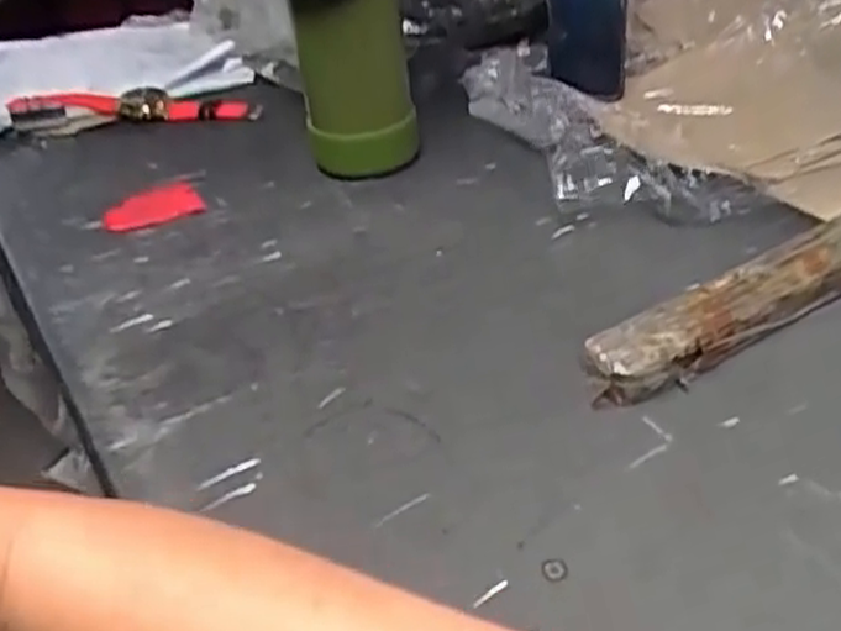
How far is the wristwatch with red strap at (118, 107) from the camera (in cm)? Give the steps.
Endpoints: (7, 107), (258, 105)
Physical size ≈ 25.1 cm
Size in the image = sqrt((258 - 7)^2 + (107 - 105)^2) = 251 px
Focal length ≈ 920 px
Distance = focal length * physical size / size in the image = 920 * 25.1 / 251 = 92.0 cm
